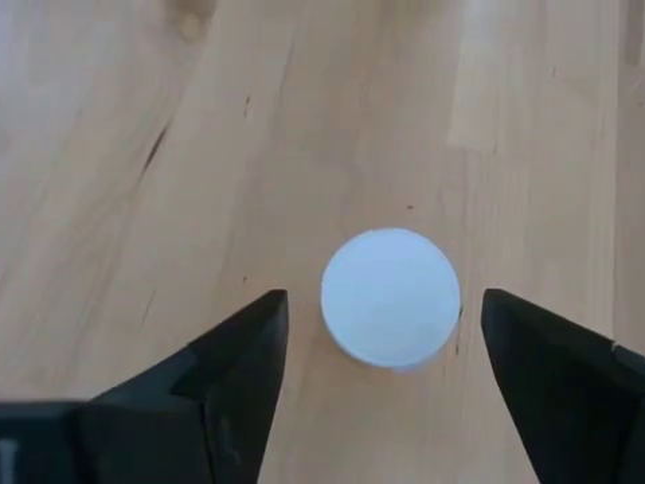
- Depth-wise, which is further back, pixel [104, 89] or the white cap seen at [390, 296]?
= pixel [104, 89]
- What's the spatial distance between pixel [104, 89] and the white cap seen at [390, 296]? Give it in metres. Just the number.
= 0.193
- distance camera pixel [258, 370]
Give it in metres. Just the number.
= 0.082
